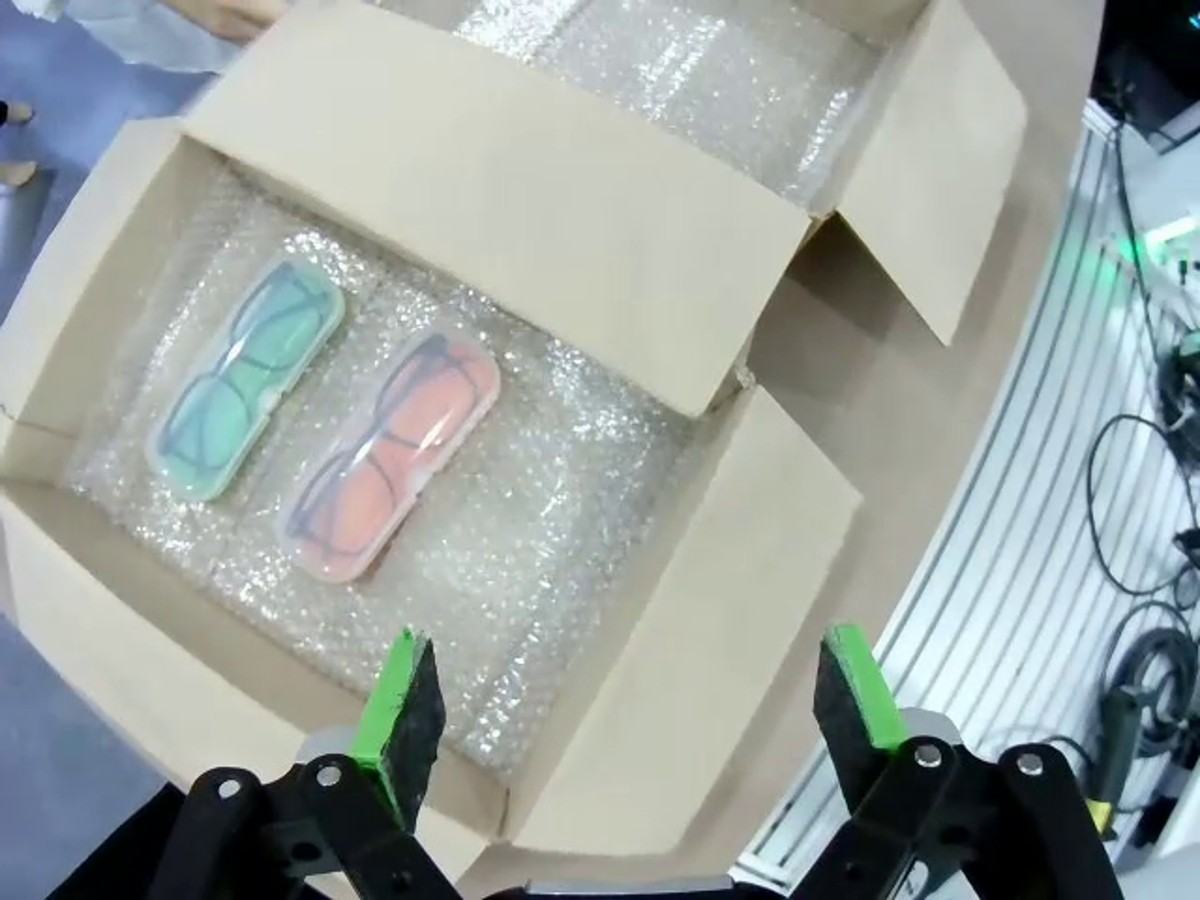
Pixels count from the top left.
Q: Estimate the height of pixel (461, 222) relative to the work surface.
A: 38 mm.
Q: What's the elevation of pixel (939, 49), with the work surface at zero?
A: 109 mm.
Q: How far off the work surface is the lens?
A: 400 mm.
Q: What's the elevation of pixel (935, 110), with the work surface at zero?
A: 96 mm.
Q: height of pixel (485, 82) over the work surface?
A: 72 mm.
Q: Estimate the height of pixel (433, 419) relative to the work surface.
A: 0 mm.
